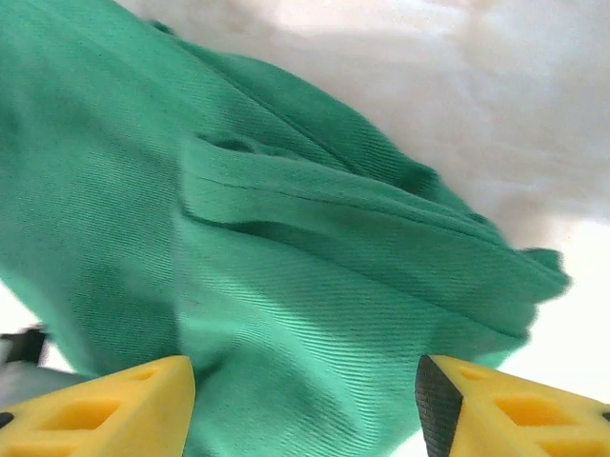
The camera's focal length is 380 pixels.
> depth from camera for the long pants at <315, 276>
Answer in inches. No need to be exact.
Around 5 in.
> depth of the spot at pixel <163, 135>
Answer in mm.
It's about 166 mm away.
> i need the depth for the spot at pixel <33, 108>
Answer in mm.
The camera is 190 mm from the spot at pixel <33, 108>.
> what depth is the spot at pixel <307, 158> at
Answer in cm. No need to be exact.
Roughly 15 cm.
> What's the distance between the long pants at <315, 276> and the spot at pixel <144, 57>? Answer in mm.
Straight line: 126 mm.
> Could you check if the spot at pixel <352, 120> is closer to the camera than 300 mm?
Yes
